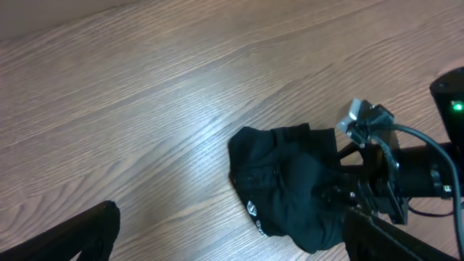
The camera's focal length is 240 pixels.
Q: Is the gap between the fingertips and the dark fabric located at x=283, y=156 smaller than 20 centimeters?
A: no
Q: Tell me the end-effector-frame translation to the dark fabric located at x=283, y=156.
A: right by 7.9 centimeters, down by 12.7 centimeters, forward by 24.4 centimeters
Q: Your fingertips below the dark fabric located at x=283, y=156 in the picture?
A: yes
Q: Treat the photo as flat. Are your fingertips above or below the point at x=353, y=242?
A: above
